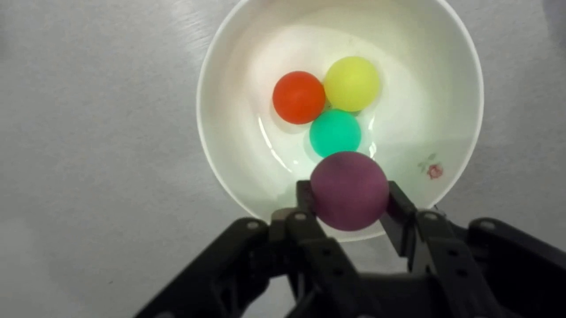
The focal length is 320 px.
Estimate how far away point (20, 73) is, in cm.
29.0
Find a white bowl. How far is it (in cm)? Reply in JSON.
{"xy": [420, 88], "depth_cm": 24.0}
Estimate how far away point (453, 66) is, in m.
0.20
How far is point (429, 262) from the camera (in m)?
0.10
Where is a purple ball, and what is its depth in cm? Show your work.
Location: (349, 191)
Opposite edges: (344, 152), (356, 230)
Size in pixels = √((356 - 344)² + (230 - 152)²) = 79 px
Actual size ≈ 4.0 cm
Depth = focal length × actual size / size in pixels = 320 × 4.0 / 79 = 16.2 cm
